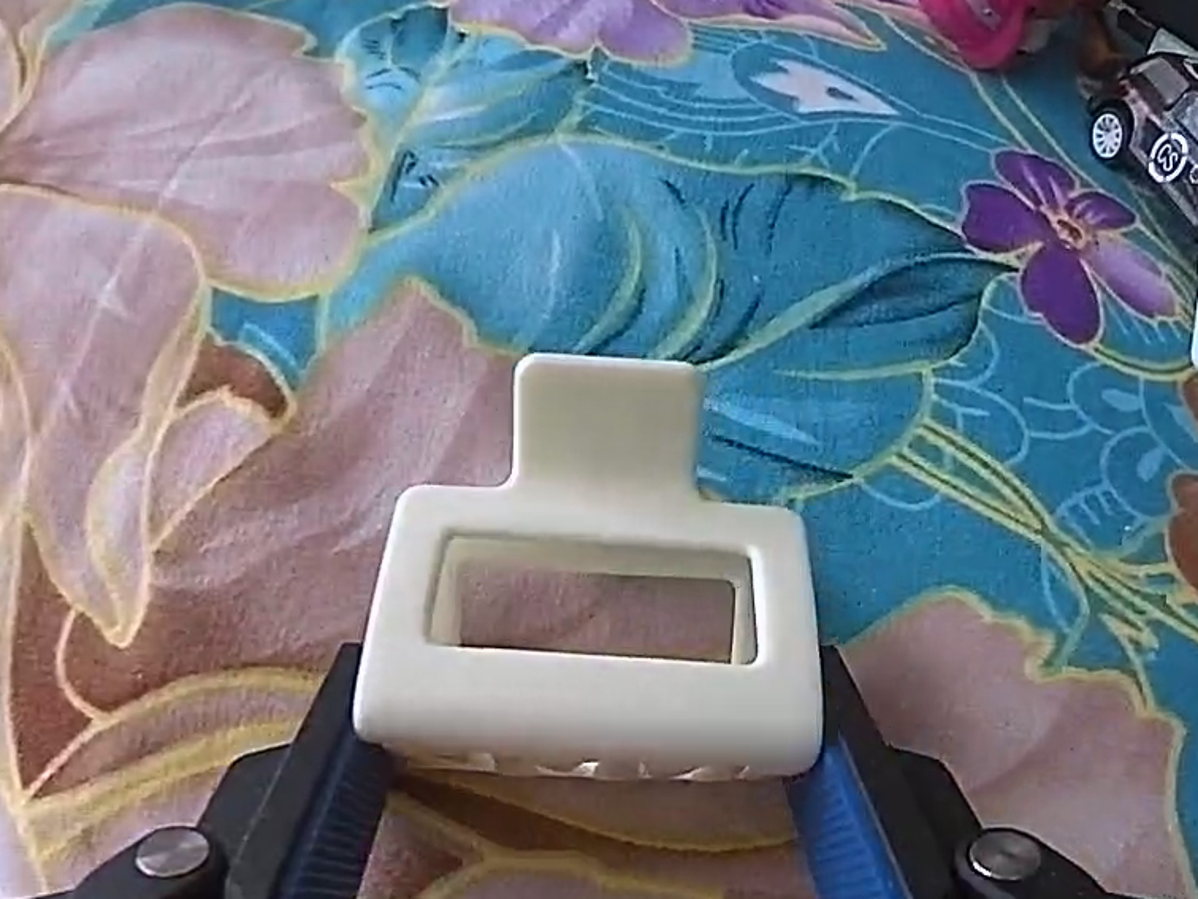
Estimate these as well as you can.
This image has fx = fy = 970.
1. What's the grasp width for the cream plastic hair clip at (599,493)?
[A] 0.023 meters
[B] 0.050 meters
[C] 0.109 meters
B
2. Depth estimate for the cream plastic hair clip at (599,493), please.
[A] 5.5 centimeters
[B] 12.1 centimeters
B
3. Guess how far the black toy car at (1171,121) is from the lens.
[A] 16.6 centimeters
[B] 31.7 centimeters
A
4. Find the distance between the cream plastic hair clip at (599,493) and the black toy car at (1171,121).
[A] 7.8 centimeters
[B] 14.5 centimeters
B
